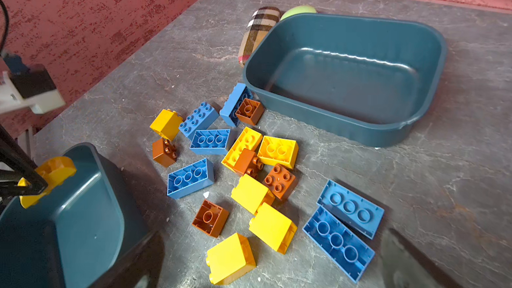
From the hand camera's perspective, the plaid case at <264, 19> is offset from the gripper centerline by 2.1 inches up.
Laterally, the blue lego at <350, 207> lies away from the gripper tips by 3.6 inches to the right.
For alignment with the blue brick at <332, 236>, the direction of travel is right.
